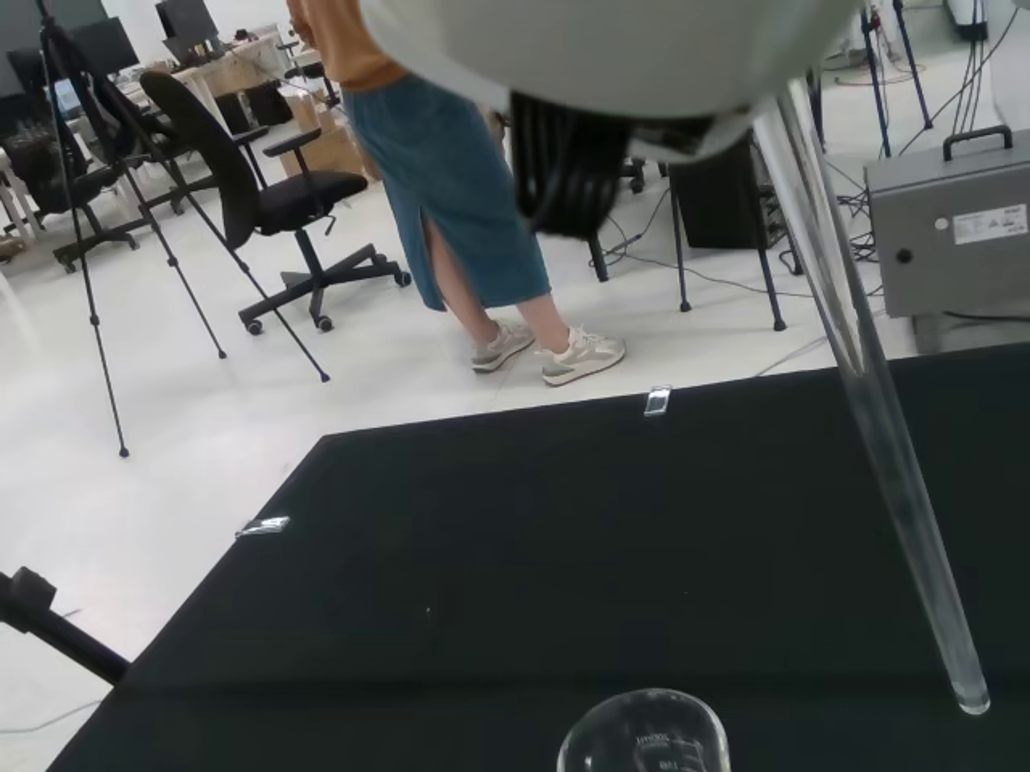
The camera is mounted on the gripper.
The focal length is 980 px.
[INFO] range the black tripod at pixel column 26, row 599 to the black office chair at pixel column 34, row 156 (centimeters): 608.0
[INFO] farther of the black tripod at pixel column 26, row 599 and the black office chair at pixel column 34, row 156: black office chair
